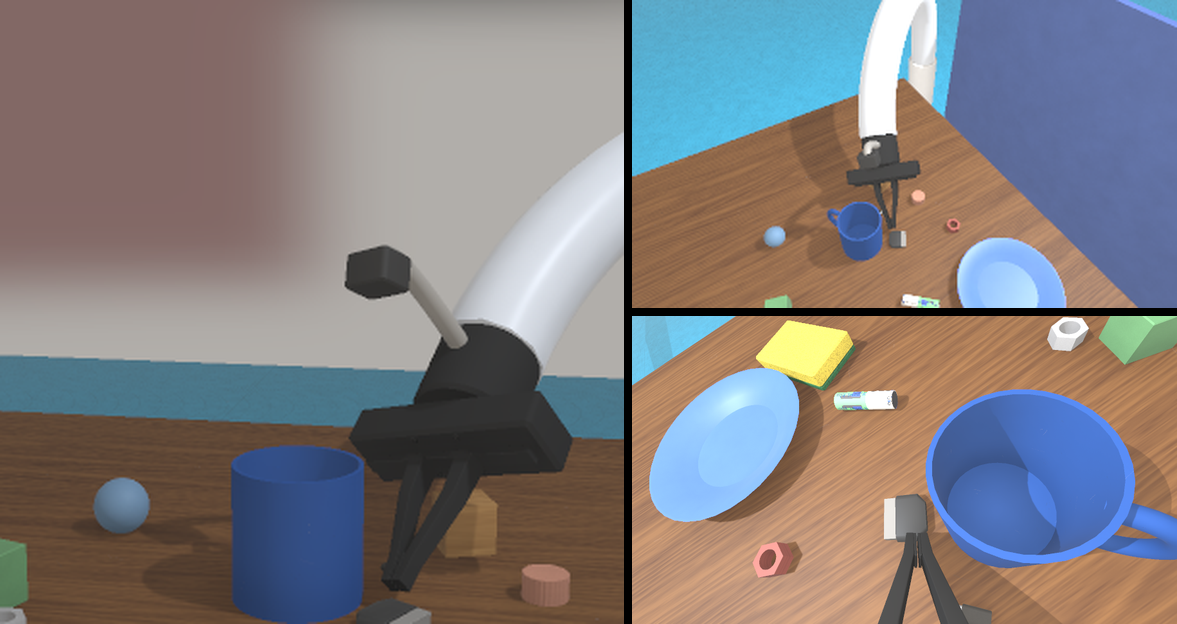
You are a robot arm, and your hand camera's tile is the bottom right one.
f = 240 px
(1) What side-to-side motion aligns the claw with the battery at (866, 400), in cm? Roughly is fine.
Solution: 5 left
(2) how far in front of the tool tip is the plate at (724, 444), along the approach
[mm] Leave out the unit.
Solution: 138
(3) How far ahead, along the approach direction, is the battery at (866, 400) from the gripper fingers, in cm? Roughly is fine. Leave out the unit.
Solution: 11
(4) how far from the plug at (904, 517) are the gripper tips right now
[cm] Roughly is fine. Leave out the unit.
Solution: 2
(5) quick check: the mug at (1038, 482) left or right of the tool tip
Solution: right
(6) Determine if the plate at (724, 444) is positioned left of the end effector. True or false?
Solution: True
